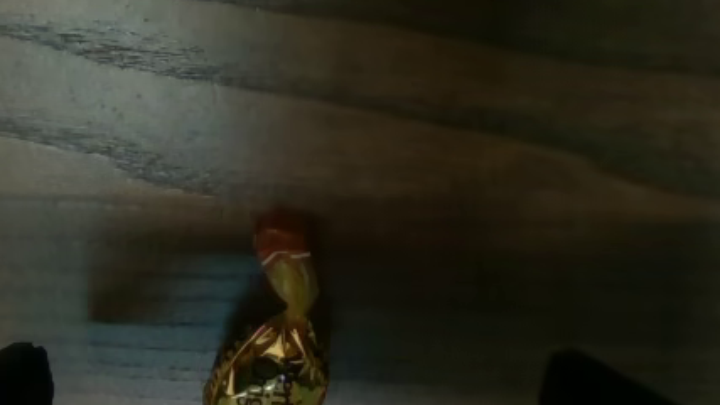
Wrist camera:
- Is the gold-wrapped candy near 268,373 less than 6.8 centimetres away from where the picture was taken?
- no
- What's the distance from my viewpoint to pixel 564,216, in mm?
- 107 millimetres
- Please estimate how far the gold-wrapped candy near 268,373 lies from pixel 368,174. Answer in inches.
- 1.6 inches
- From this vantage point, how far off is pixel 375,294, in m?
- 0.109 metres
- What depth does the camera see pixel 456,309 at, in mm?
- 111 millimetres
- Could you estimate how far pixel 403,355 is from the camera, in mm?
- 114 millimetres
